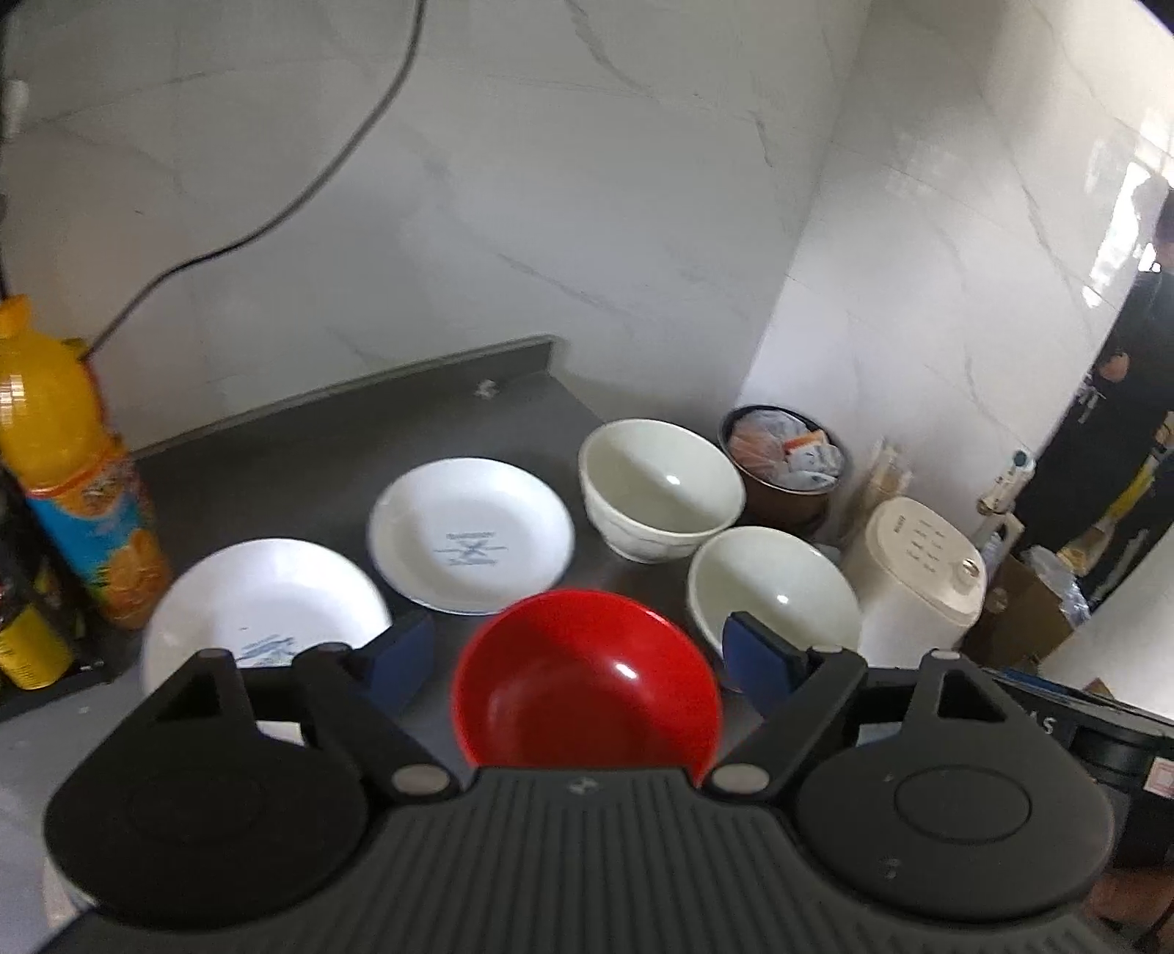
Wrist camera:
- Give me the range from the camera to the red-rimmed bowl seen at x=577, y=677.
- 387mm
- Grasp planning: width of the larger white plate seen at x=467, y=534?
- 180mm
- Please determine how far apart the larger white plate seen at x=467, y=534 and the red-rimmed bowl seen at x=577, y=677 are.
- 176mm
- Estimate depth: the larger white plate seen at x=467, y=534.
- 491mm
